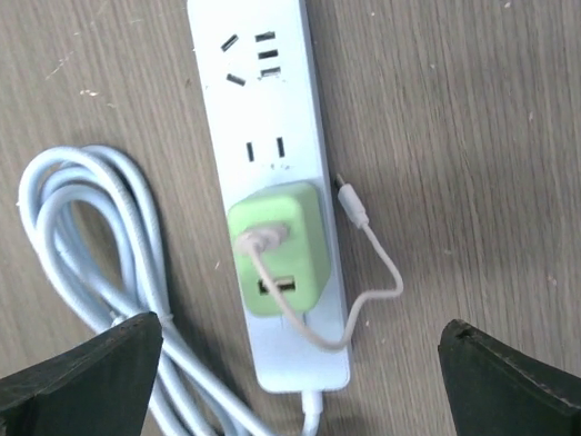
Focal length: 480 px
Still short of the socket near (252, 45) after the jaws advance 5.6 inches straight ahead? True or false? false
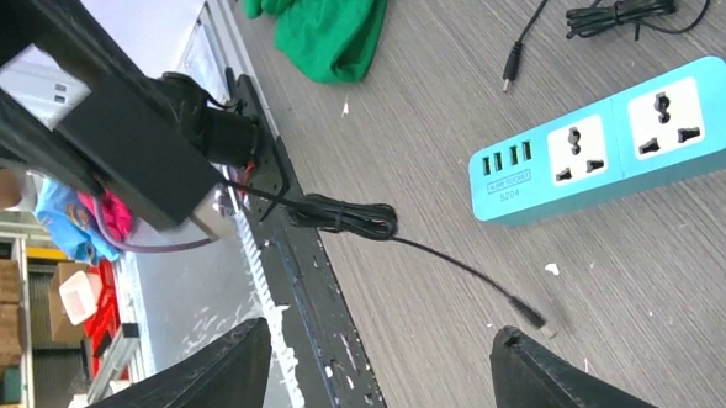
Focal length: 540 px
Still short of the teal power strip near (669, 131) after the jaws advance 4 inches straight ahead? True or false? true
